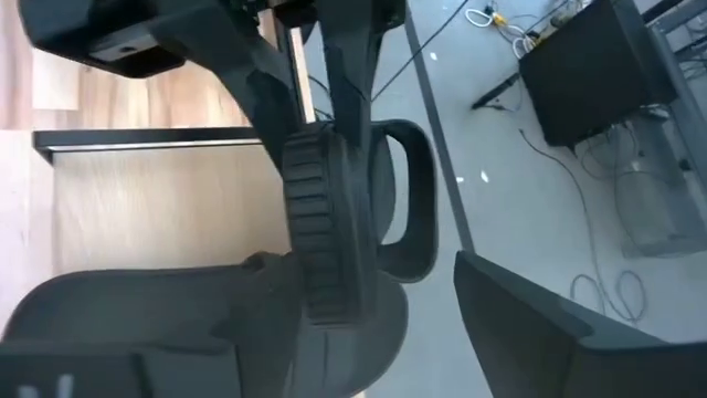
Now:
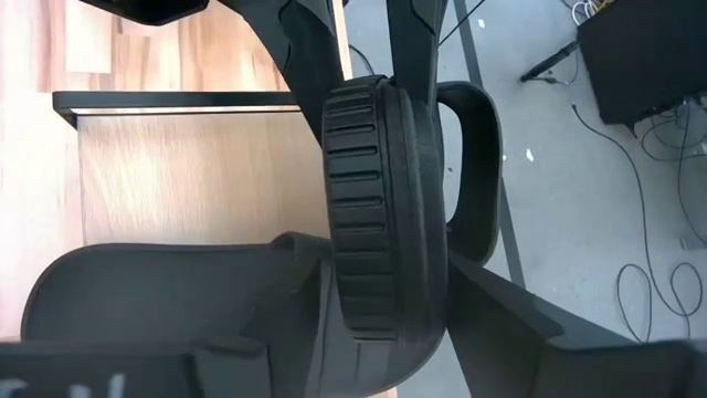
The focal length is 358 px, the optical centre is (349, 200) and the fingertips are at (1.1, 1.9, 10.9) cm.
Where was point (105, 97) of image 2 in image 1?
[82, 135]
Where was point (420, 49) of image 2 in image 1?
[352, 104]
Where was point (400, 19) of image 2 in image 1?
[337, 82]
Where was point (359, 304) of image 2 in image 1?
[315, 296]
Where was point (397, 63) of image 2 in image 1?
[336, 115]
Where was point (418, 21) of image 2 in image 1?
[349, 85]
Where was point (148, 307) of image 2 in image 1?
[126, 328]
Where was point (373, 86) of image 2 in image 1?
[320, 132]
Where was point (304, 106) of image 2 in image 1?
[266, 144]
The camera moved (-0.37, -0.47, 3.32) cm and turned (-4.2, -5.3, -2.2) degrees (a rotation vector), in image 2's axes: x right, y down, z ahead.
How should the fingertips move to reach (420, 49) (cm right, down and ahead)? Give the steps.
In image 1: (352, 104)
Lens distortion: small
Corrected for the turn = (352, 104) rotated by (4.2, 5.3, 2.2) degrees = (390, 75)
Parallax in x = 390 - 420 = -30 px
Pixels from centre = 390 - 349 = 41 px
Depth = (focal length * move right - pixels from centre * move ahead) / parallax = (358 * (-0.37) - 41 * 3.32) / (-30) = (-132.46 - 136.12) / (-30) = -268.58 / (-30) = 9.0 cm
Right of the camera = (x - centre x) * depth / focal length = (420 - 349) * 9.0 / 358 = 1.8 cm
Down from the camera = (y - centre y) * depth / focal length = (49 - 200) * 9.0 / 358 = -3.8 cm
Offset = (right, down, depth) - fingertips = (1.8, -3.8, 9.0) - (1.1, 1.9, 10.9) = (0.7, -5.7, -1.9) cm
Would the fingertips close on that exact spot? no
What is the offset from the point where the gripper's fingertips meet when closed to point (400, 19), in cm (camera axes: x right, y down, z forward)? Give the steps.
In image 1: (337, 82)
Lens distortion: small
Corrected for the turn = (337, 82) rotated by (4.2, 5.3, 2.2) degrees = (375, 52)
Parallax in y = 52 - 19 = 33 px
Pixels from centre = 52 - 200 = -148 px
Depth = (focal length * move down - pixels from centre * move ahead) / parallax = (358 * (-0.47) - (-148) * 3.32) / 33 = (-168.26 - (-491.36)) / 33 = 323.1 / 33 = 9.8 cm
Right of the camera = (x - centre x) * depth / focal length = (400 - 349) * 9.8 / 358 = 1.4 cm
Down from the camera = (y - centre y) * depth / focal length = (19 - 200) * 9.8 / 358 = -5.0 cm
Offset = (right, down, depth) - fingertips = (1.4, -5.0, 9.8) - (1.1, 1.9, 10.9) = (0.3, -6.9, -1.1) cm
Would the fingertips close on that exact spot? no
